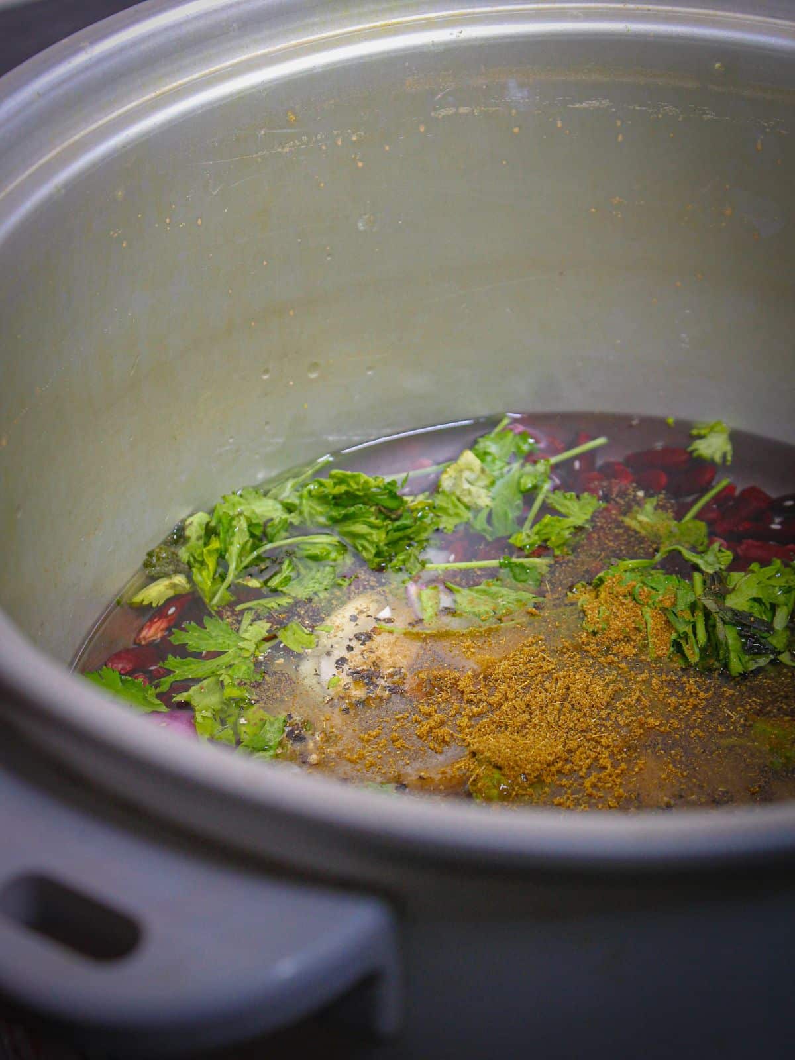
Depth of the ground spice mound seen at [570, 725] from the viewer? Answer in cm.
Answer: approximately 31.8 cm
Estimate the real-world distance between the ground spice mound seen at [570, 725] and the red kidney bean seen at [660, 459]. Answer in cm.
Answer: approximately 8.6 cm
What's the distance to the red kidney bean seen at [660, 459] from the camera position? Answer in cm.
Answer: approximately 37.6 cm
Of the point at [44, 909] and the point at [411, 763], which one is farther from the camera?
Answer: the point at [411, 763]
How far are the submerged herb leaf seen at [368, 515] and the point at [214, 472] from each other? Answer in cm.
Answer: approximately 4.0 cm
need distance the point at [44, 909] to the point at [411, 763]
Answer in cm.
Answer: approximately 11.0 cm
depth of the submerged herb leaf seen at [368, 515]
Answer in cm.
Answer: approximately 35.6 cm
Find the distance between the point at [279, 392] and the camera. Answer in cm.
Answer: approximately 37.2 cm
